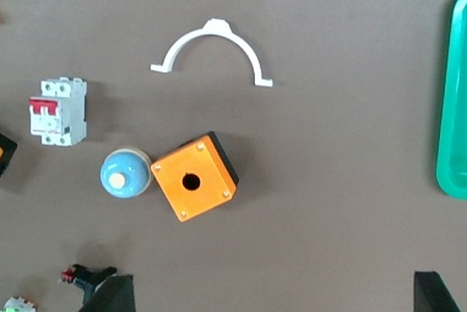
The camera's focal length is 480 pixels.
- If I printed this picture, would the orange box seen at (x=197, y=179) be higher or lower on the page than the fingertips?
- In the picture, the orange box seen at (x=197, y=179) appears higher than the fingertips.
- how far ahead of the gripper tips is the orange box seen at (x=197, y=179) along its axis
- 15.7 inches along the approach axis.
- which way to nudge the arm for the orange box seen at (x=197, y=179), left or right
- I'm going with left.
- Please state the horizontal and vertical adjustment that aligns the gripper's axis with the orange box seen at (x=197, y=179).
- It's 4.5 inches to the left and 2.8 inches down in the gripper's frame.
